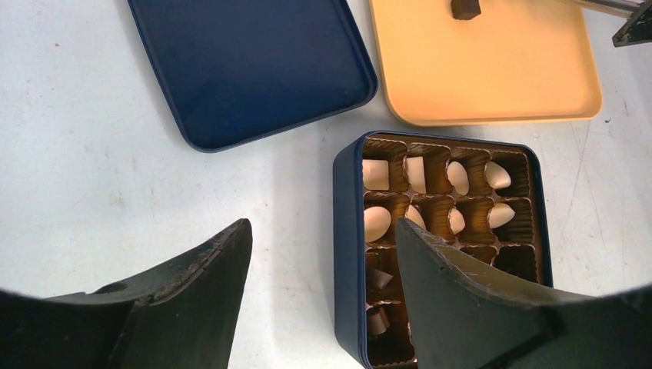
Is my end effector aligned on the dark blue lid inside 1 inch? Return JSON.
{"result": false}
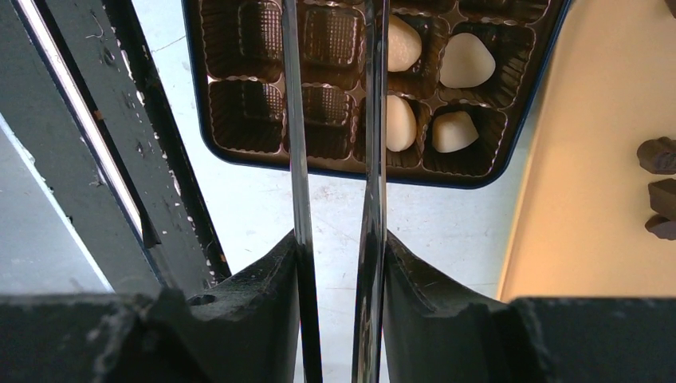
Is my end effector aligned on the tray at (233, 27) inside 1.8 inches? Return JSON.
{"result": false}
